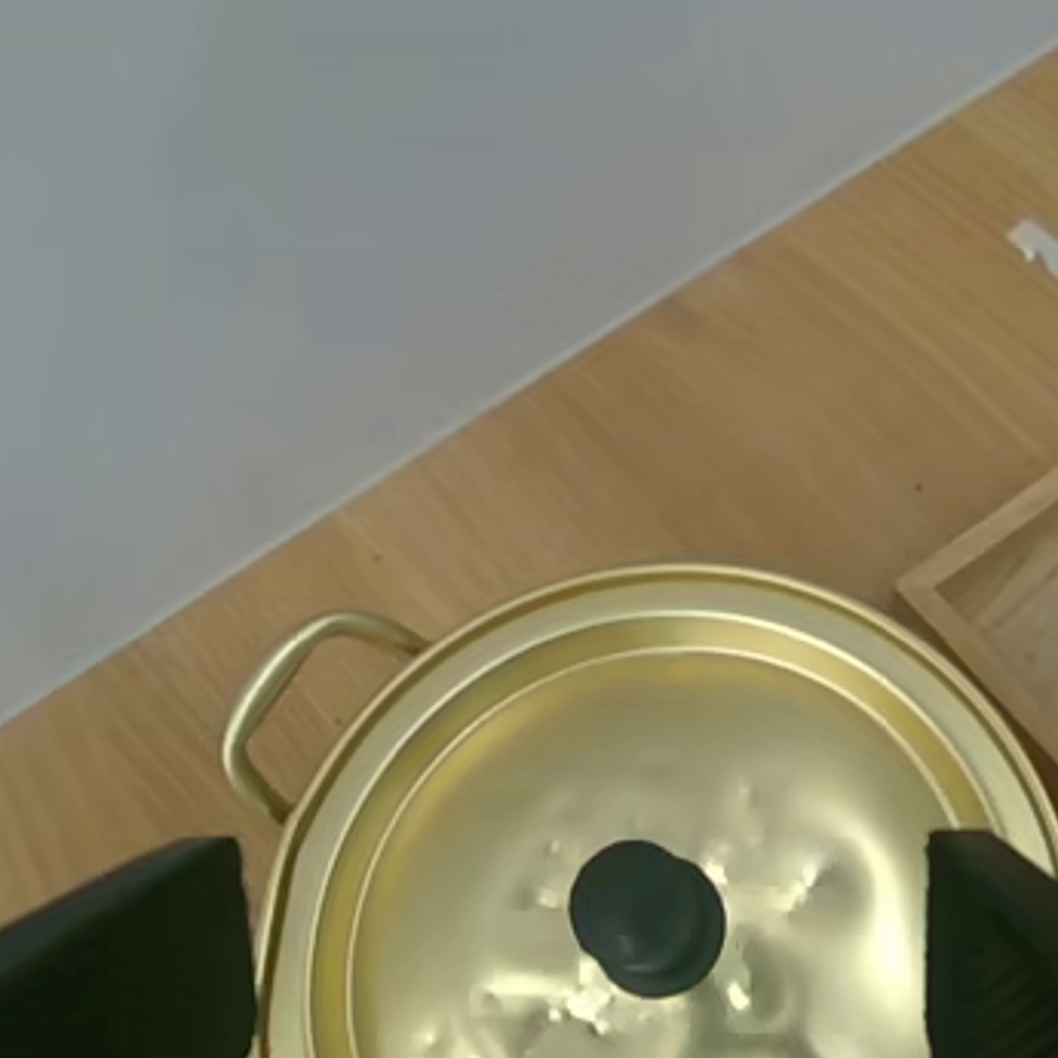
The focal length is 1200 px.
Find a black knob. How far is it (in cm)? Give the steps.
Pixel: (645, 912)
Edges: (613, 983), (676, 857)
Apparent size = sqrt((676 - 613)**2 + (983 - 857)**2) = 141 px
Real size ~ 2.7 cm
Depth = focal length * real size / apparent size = 1200 * 2.7 / 141 = 23.0 cm
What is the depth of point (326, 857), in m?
0.259
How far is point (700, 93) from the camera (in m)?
0.363
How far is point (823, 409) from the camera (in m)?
0.387
